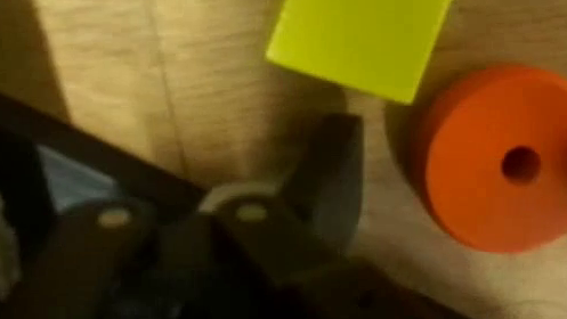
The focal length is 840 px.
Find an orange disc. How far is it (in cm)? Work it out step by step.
Position in the image: (483, 163)
Opposite edges: (506, 253), (517, 64)
Size in pixels = sqrt((517 - 506)**2 + (253 - 64)**2) = 189 px
True size ~ 3.6 cm
Distance from the camera = focal length * true size / size in pixels = 840 * 3.6 / 189 = 16.0 cm
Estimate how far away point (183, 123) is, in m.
0.159
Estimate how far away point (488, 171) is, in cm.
15.4
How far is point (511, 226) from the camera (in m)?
0.157
